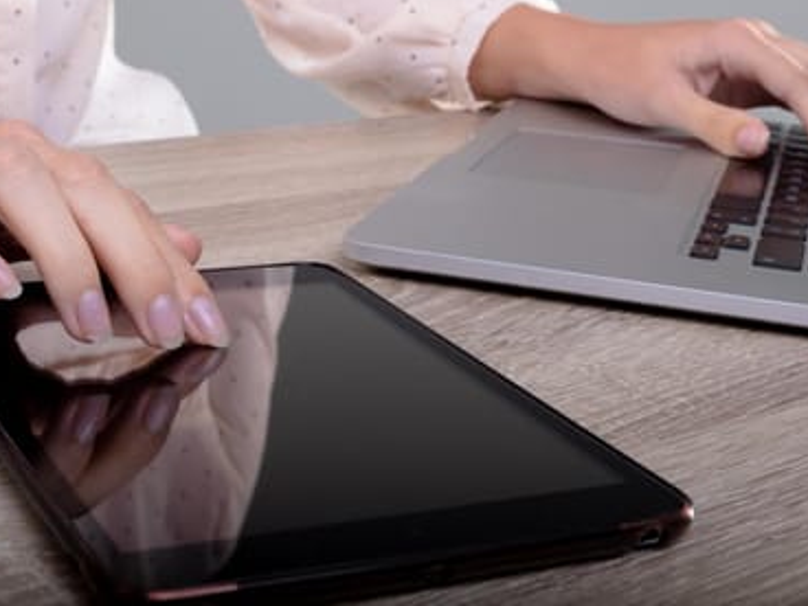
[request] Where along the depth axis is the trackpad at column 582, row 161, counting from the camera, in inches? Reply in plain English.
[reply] From where the picture was taken, the trackpad at column 582, row 161 is about 43.5 inches away.
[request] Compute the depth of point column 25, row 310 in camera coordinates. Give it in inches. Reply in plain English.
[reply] The distance between the camera and point column 25, row 310 comes out to 34.5 inches.
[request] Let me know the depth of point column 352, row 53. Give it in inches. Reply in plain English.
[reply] The picture puts point column 352, row 53 at a depth of 55.2 inches.
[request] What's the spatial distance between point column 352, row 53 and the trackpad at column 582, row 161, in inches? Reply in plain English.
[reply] Measured point to point, point column 352, row 53 and the trackpad at column 582, row 161 are 12.8 inches apart.
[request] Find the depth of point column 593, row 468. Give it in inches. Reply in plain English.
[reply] Looking through the camera, point column 593, row 468 is about 29.3 inches away.
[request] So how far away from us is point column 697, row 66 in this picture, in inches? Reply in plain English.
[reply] The camera sees point column 697, row 66 at a depth of 48.5 inches.
